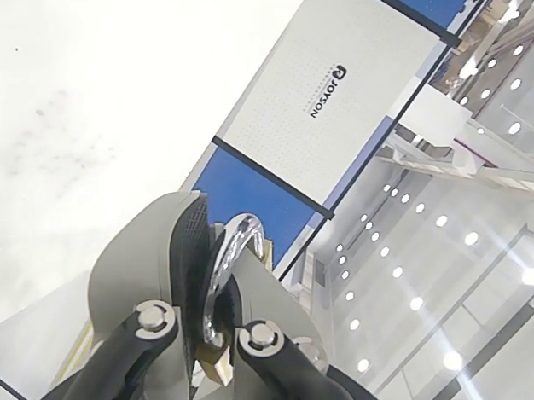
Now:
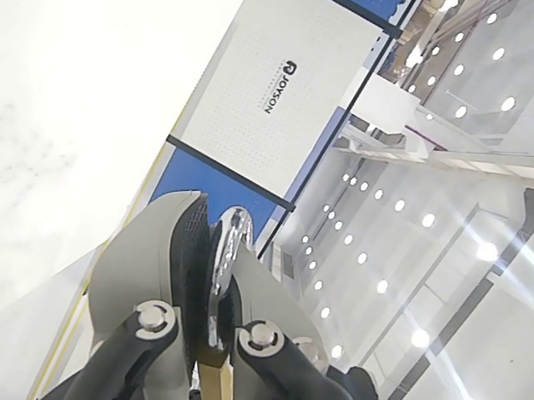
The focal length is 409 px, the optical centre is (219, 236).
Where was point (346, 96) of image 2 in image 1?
[396, 105]
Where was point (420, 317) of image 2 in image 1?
[454, 339]
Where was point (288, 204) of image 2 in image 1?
[327, 211]
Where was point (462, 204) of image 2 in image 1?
[509, 224]
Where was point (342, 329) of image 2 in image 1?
[370, 343]
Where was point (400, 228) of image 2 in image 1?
[440, 244]
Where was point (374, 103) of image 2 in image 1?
[423, 114]
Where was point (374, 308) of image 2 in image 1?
[406, 325]
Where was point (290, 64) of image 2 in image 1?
[340, 68]
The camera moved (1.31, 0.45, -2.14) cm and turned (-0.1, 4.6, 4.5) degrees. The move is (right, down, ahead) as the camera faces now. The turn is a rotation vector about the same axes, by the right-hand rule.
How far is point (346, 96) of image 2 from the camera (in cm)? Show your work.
Same point in image 1: (396, 105)
Lens distortion: small
Corrected for the turn = (396, 105) rotated by (0.1, -4.6, -4.5) degrees = (348, 96)
Parallax in x = 348 - 346 = 2 px, too small to triangulate
Estimated depth ≈ 293.3 cm
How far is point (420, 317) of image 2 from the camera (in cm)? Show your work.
Same point in image 1: (454, 339)
Lens distortion: small
Corrected for the turn = (454, 339) rotated by (0.1, -4.6, -4.5) degrees = (419, 317)
Parallax in x = 419 - 420 = -1 px, too small to triangulate
Estimated depth ≈ 837.6 cm
